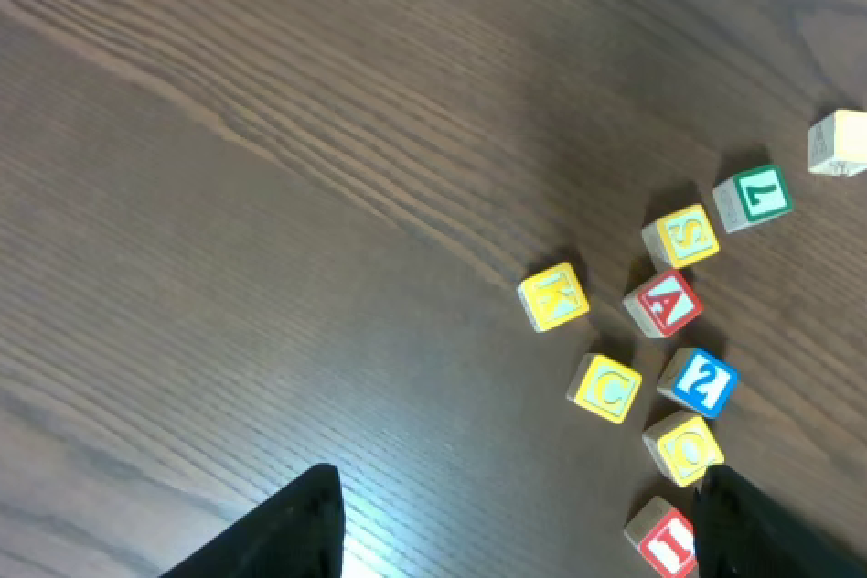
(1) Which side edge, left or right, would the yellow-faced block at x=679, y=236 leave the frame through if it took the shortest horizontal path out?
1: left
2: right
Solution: 2: right
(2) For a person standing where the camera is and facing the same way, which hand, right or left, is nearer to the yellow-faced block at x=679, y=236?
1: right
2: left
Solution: 1: right
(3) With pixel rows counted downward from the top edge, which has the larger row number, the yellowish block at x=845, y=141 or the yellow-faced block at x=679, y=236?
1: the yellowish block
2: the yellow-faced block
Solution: 2: the yellow-faced block
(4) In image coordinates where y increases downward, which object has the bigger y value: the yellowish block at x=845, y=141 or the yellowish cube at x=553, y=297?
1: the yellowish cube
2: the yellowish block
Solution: 1: the yellowish cube
